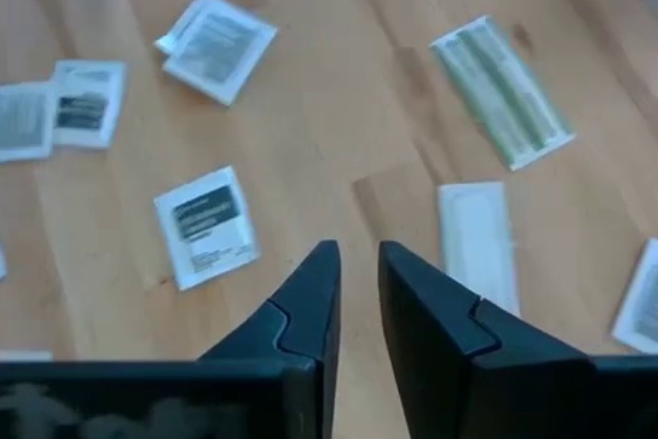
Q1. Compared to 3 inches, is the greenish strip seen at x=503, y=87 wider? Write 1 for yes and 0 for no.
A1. 0

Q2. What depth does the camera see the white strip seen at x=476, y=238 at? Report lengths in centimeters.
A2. 24.7 centimeters.

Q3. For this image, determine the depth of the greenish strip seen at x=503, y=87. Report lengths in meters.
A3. 0.264 meters.

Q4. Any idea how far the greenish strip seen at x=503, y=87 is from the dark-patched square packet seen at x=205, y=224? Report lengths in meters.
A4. 0.187 meters.

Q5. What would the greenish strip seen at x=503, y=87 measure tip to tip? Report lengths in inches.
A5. 3.5 inches.

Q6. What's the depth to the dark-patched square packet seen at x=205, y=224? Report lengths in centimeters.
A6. 26.3 centimeters.

